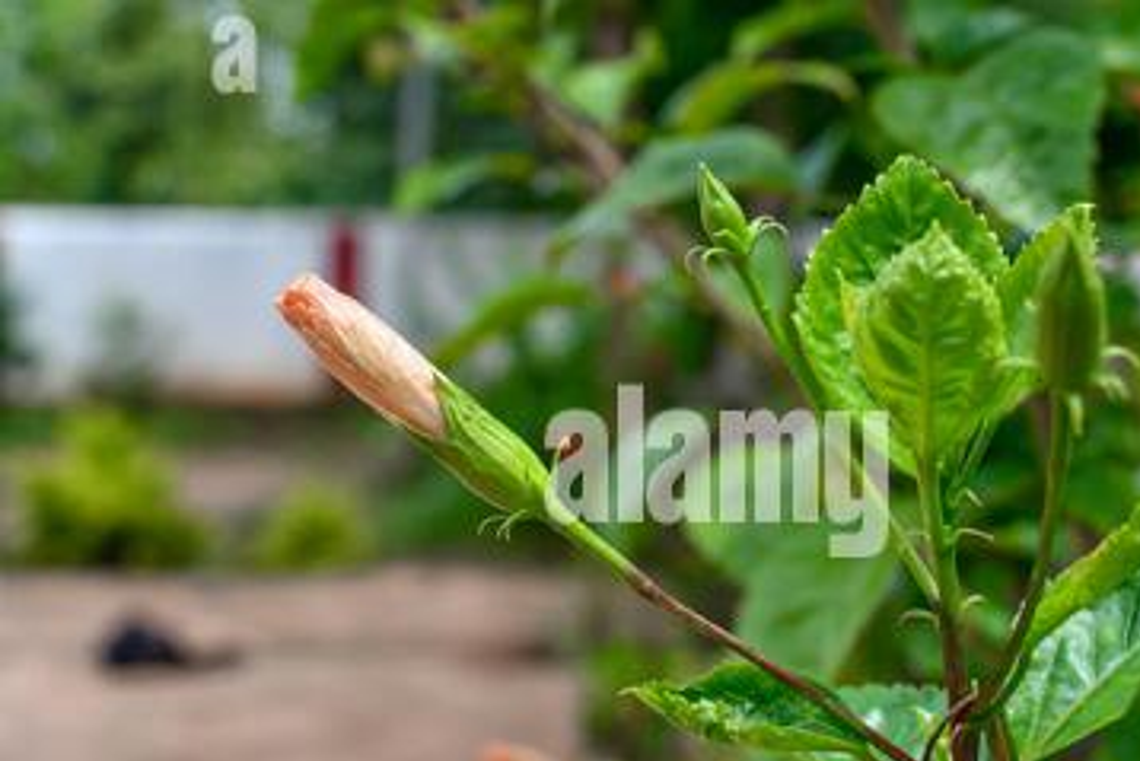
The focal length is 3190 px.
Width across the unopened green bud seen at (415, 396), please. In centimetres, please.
Just about 1.4 centimetres.
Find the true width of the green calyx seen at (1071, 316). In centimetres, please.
Something like 1.2 centimetres.
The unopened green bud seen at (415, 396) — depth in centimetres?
66.2 centimetres, roughly.
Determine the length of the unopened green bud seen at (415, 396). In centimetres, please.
About 7.2 centimetres.
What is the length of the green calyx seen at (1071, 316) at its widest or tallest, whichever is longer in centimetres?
I'd put the green calyx seen at (1071, 316) at 3.2 centimetres.
